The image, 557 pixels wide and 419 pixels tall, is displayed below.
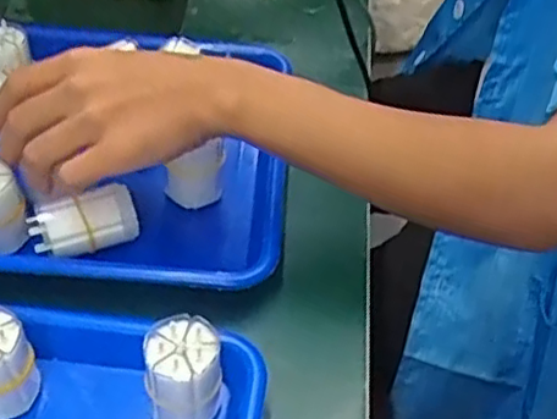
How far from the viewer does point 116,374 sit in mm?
439

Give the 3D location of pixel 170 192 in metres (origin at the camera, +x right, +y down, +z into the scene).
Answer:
(-0.076, -0.012, 0.541)

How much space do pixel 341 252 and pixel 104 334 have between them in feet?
0.568

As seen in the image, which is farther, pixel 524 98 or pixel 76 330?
pixel 524 98

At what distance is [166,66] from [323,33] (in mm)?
305

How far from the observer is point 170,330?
15.75 inches

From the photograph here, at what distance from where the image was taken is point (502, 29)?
0.622m

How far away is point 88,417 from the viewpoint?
1.408ft

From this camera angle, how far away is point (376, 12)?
6.545 feet

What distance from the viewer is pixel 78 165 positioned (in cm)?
44.3

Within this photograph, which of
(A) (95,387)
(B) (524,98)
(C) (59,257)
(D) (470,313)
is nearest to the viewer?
(A) (95,387)

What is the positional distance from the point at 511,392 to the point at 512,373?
0.028 metres

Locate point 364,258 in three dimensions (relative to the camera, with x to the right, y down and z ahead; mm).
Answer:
(59, 33, 518)

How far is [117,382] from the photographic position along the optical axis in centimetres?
43.7

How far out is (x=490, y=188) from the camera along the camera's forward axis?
44.9cm

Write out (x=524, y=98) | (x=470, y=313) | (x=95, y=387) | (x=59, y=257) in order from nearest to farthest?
(x=95, y=387)
(x=59, y=257)
(x=524, y=98)
(x=470, y=313)

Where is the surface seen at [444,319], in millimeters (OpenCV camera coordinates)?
(158, 105, 718)

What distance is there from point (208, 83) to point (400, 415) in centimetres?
47.3

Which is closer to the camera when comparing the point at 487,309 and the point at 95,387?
the point at 95,387

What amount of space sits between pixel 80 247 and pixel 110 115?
9.4cm

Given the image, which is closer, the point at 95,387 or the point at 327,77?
the point at 95,387

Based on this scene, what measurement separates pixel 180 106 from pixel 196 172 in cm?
8.0

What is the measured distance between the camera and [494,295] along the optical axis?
27.65 inches
